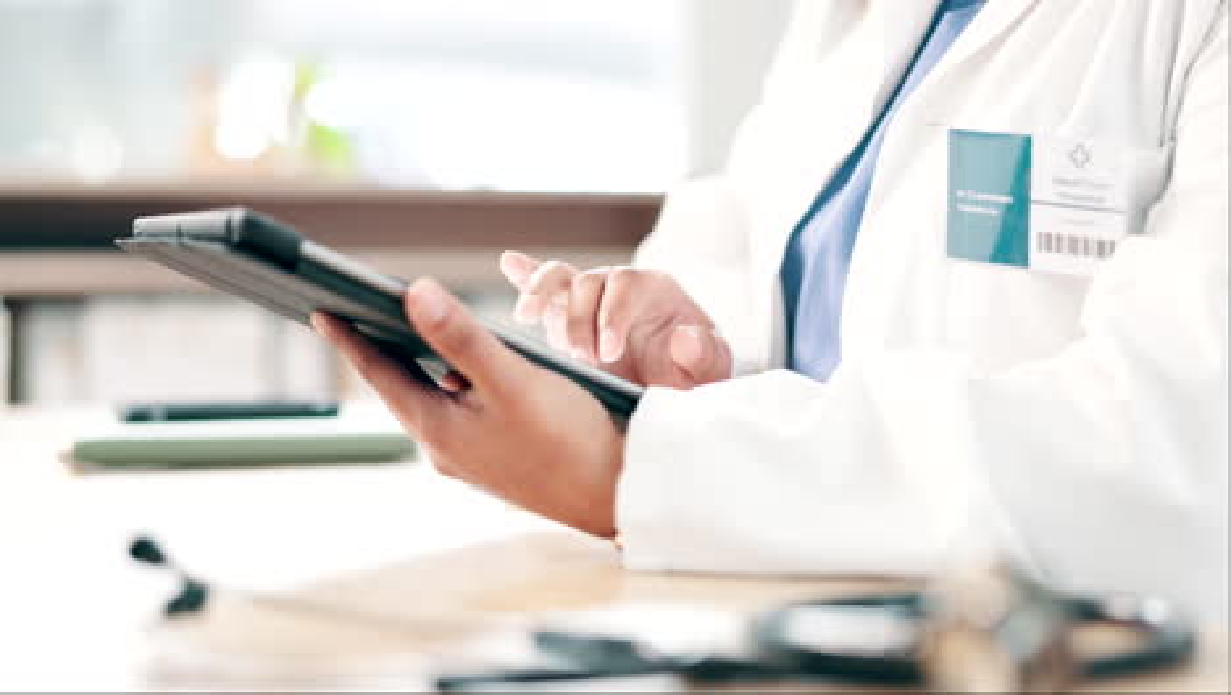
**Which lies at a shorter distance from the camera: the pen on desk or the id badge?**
id badge

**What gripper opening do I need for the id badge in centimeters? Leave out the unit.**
9

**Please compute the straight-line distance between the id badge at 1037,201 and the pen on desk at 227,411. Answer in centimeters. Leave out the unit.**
57

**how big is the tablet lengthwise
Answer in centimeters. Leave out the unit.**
21

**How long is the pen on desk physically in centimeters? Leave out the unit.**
14

